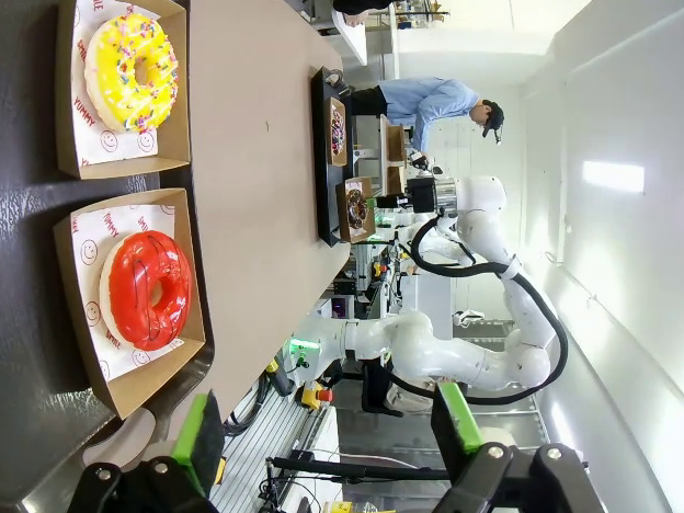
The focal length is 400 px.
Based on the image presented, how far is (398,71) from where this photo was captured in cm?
412.7

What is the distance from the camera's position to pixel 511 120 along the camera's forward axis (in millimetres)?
4440

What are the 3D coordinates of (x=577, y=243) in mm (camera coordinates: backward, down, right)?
(-3403, -133, 2285)

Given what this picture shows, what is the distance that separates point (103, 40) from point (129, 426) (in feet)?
0.969

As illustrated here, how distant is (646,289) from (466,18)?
356.2cm

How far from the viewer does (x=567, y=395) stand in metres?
3.390

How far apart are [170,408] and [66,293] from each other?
148 mm

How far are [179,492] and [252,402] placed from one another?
33.10 inches

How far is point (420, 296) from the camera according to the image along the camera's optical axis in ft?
9.278

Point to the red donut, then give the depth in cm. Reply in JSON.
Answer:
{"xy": [149, 289], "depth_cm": 26.6}

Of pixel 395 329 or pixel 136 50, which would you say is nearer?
pixel 136 50

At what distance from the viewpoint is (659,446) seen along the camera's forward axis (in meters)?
1.703

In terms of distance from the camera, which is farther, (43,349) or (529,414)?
(529,414)

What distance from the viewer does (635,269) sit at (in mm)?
2336

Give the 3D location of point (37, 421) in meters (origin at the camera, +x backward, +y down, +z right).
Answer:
(-0.188, 0.106, -0.198)

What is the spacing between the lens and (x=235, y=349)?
48.4cm

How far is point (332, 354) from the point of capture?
108.5cm

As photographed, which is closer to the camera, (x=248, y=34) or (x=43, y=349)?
(x=43, y=349)
